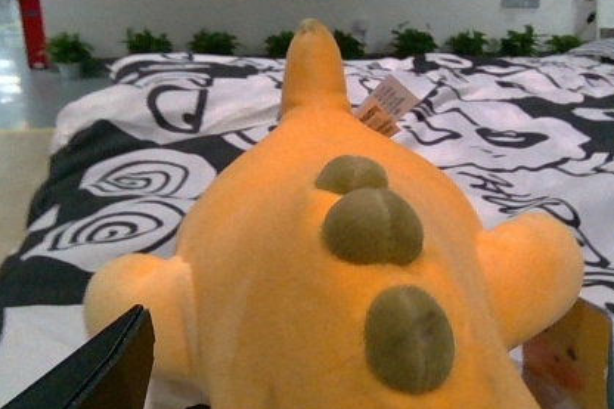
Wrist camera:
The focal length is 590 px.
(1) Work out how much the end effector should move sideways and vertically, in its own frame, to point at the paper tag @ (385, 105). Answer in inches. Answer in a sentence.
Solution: To line the gripper up with the paper tag @ (385, 105) in its own frame, it should move 0.5 inches to the right and 1.5 inches down.
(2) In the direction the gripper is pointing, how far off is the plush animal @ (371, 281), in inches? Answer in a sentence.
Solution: Projected onto the approach axis, the distance from the fingertips to the plush animal @ (371, 281) comes to 0.7 inches.
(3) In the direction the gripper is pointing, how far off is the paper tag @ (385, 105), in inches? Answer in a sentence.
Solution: Projected onto the approach axis, the distance from the fingertips to the paper tag @ (385, 105) comes to 8.0 inches.
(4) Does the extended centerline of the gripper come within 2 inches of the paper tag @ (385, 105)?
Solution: yes
